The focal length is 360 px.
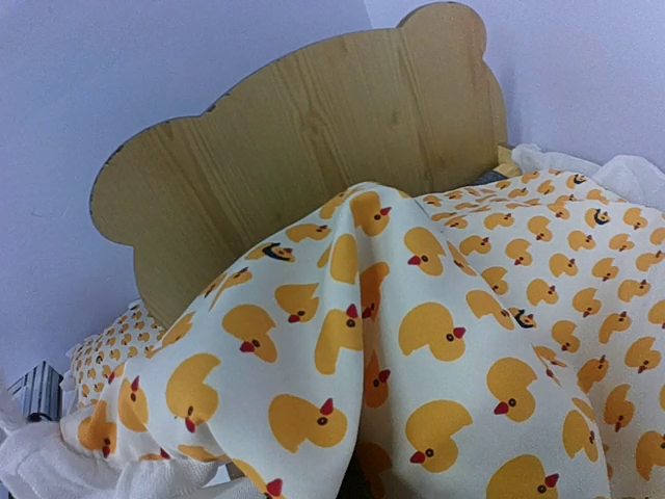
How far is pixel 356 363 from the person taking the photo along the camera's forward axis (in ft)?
0.262

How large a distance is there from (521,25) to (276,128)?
278mm

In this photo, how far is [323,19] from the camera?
44.6 cm

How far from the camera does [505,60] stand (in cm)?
32.5

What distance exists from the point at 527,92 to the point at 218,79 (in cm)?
38.2

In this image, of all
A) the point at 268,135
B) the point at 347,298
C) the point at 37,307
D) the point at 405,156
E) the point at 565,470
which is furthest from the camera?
the point at 37,307

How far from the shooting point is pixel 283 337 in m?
0.087

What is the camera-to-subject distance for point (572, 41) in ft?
0.790

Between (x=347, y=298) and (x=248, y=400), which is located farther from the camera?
(x=347, y=298)

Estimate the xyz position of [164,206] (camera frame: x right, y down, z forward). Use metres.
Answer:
(-0.111, -0.030, 0.229)

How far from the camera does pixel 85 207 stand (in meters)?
0.408

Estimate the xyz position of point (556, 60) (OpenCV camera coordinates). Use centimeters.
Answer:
(23.1, -18.9, 27.0)

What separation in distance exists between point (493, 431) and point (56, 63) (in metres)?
0.513

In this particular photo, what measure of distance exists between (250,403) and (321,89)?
22.8 centimetres

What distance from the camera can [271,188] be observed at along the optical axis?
0.860 ft

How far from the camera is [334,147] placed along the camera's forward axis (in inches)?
10.64

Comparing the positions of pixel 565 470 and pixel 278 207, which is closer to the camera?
pixel 565 470

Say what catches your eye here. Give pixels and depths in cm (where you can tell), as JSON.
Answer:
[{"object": "cushion", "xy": [417, 343]}, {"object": "pet bed", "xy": [300, 146], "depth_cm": 25.7}]
